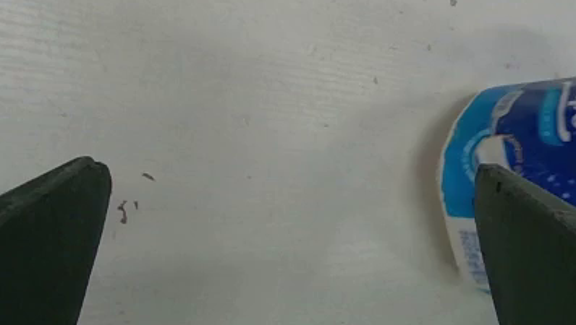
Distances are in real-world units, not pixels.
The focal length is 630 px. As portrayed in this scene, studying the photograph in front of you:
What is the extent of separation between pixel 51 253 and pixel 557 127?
20.6 cm

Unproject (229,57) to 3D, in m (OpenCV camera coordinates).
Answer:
(-0.024, -0.045, 0.261)

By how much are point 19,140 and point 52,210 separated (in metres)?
0.113

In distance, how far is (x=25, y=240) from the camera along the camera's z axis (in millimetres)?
111

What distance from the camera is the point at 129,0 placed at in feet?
0.783

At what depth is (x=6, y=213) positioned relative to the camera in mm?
108

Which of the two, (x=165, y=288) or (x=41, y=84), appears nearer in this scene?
(x=41, y=84)

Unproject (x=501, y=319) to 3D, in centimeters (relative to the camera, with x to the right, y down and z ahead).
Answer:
(4.4, 3.3, 13.2)

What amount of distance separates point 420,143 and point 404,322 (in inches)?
3.49

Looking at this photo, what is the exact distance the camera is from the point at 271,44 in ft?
0.889

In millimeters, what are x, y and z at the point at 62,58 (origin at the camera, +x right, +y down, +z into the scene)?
(-82, -38, 228)

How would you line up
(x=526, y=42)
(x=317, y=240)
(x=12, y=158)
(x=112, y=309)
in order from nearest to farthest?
(x=12, y=158) < (x=112, y=309) < (x=317, y=240) < (x=526, y=42)

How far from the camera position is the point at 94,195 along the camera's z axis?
0.476 feet

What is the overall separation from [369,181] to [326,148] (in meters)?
0.030

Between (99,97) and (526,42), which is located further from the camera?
(526,42)

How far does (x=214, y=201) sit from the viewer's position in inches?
10.24

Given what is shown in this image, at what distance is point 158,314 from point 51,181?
135 mm

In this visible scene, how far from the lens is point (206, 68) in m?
0.256

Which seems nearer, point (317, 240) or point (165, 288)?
point (165, 288)

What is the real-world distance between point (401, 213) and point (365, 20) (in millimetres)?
96

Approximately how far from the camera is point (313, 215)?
0.933 ft

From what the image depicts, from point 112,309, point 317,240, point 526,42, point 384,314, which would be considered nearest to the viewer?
point 112,309

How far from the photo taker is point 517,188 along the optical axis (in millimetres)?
121
